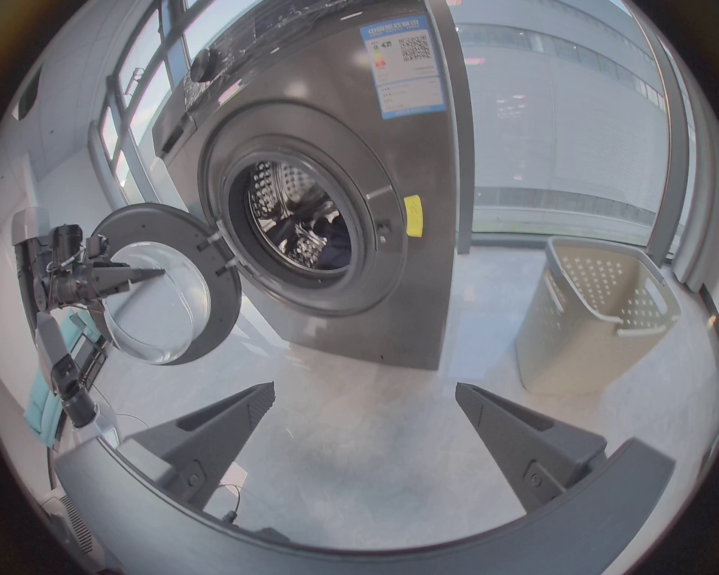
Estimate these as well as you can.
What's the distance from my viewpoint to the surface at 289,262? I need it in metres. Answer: About 0.505 m
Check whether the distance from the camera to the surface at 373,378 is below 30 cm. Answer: No
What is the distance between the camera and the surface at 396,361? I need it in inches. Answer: About 21.4 in
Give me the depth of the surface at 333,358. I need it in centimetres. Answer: About 65.7 cm
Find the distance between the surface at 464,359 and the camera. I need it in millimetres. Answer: About 538 mm
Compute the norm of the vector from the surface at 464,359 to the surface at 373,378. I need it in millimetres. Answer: About 291 mm
